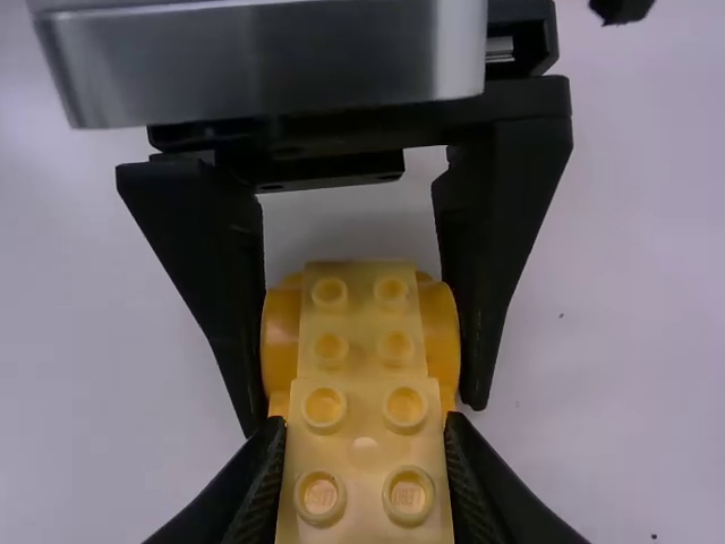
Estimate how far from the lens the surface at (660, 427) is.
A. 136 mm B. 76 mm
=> A
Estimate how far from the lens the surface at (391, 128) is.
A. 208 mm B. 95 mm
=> B
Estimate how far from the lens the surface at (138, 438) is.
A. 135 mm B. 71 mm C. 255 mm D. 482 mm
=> A
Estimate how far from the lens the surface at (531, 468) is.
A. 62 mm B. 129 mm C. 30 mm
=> B
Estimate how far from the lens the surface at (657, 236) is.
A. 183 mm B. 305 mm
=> A
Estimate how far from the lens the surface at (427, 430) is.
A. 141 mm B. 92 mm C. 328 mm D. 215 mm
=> B
